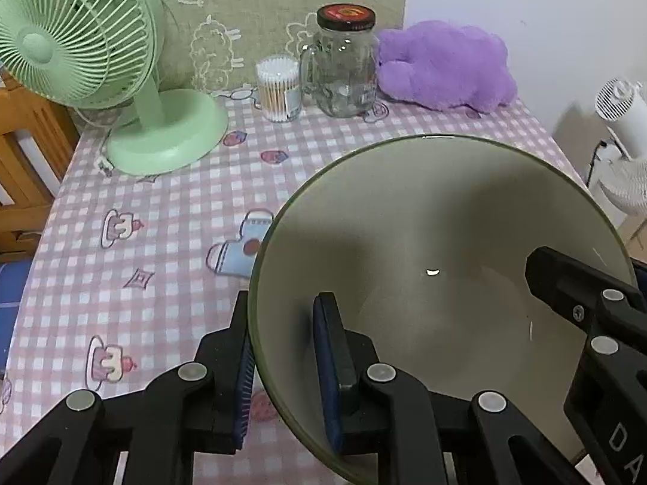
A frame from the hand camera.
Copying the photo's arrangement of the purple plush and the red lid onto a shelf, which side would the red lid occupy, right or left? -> left
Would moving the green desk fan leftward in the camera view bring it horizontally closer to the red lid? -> no
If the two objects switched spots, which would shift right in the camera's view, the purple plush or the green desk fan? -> the green desk fan
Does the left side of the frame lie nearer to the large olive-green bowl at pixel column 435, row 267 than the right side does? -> no
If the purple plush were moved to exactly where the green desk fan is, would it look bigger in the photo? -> yes
